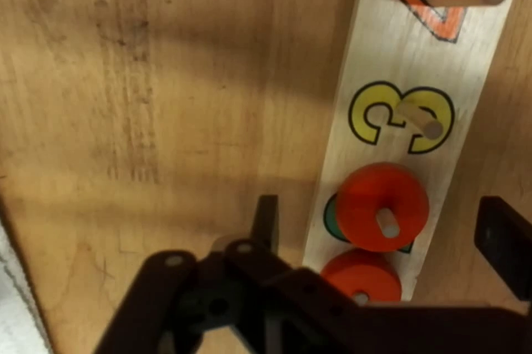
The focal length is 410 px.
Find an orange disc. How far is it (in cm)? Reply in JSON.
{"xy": [381, 186], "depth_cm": 16.2}
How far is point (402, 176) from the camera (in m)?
0.16
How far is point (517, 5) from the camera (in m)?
0.16
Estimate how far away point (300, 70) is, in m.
0.16
